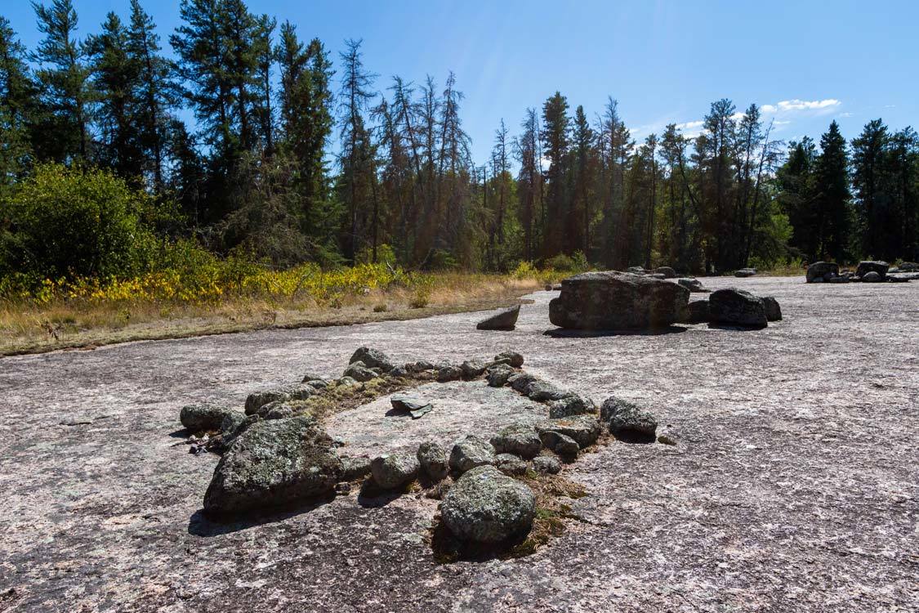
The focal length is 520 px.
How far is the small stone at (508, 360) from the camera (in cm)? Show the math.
Opposite edges: (495, 355), (523, 363)
Physical size ≈ 28.2 cm
Size in the image = √((523 − 495)² + (363 − 355)²) = 29 px
Depth = focal length × physical size ÷ size in the image = 520 × 28.2 ÷ 29 = 505.7 cm
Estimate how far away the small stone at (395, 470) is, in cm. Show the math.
Opposite edges: (370, 472), (418, 472)
Physical size ≈ 22.5 cm
Size in the image = 418 − 370 = 48 px
Depth = focal length × physical size ÷ size in the image = 520 × 22.5 ÷ 48 = 243.8 cm
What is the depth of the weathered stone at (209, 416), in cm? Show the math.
Opposite edges: (179, 419), (240, 415)
Physical size ≈ 39.5 cm
Size in the image = √((240 − 179)² + (419 − 415)²) = 61 px
Depth = focal length × physical size ÷ size in the image = 520 × 39.5 ÷ 61 = 336.7 cm
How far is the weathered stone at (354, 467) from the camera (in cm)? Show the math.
Opposite edges: (340, 460), (371, 460)
Physical size ≈ 15.3 cm
Size in the image = 371 − 340 = 31 px
Depth = focal length × physical size ÷ size in the image = 520 × 15.3 ÷ 31 = 256.6 cm
